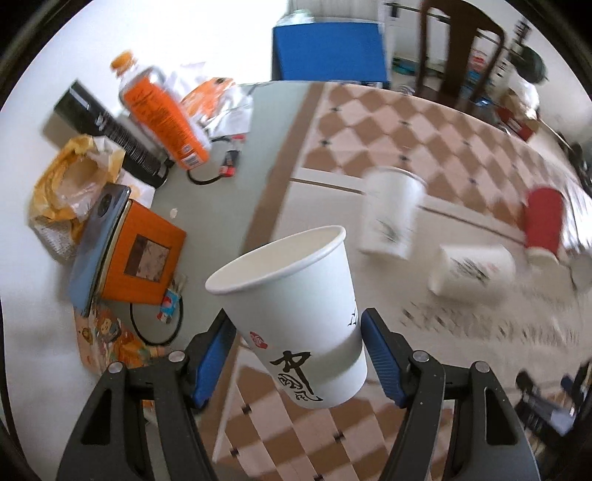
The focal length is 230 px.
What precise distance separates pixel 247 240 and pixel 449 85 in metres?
1.151

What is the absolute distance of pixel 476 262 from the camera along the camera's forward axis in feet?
0.619

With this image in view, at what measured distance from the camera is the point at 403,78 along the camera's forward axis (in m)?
1.268

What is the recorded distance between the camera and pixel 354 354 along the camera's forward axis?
0.334 ft

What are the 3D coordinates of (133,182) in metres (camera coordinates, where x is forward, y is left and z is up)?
(0.265, 0.247, 0.103)

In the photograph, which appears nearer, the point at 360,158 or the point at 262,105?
the point at 360,158

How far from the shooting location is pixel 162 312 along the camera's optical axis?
0.902ft

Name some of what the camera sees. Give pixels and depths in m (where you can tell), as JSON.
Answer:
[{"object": "yellow bag", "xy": [70, 184]}, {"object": "wooden chair", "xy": [466, 48]}, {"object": "white paper cup", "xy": [296, 307], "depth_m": 0.080}, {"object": "orange box", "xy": [140, 255], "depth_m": 0.225}, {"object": "phone", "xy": [99, 244]}, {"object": "black tube", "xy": [107, 129]}]

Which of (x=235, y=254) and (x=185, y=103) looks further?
(x=185, y=103)

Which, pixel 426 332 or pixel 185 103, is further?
pixel 185 103

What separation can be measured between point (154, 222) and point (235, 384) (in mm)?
227

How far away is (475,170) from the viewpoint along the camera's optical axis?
279 millimetres

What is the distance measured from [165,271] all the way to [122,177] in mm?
154

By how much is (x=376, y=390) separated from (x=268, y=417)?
5.43 inches

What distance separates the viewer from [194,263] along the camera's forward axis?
299mm

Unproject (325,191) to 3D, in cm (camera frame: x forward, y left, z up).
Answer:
(30.0, -3.8, 8.1)

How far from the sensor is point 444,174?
0.933 ft

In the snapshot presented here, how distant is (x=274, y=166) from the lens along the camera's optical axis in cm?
32.1
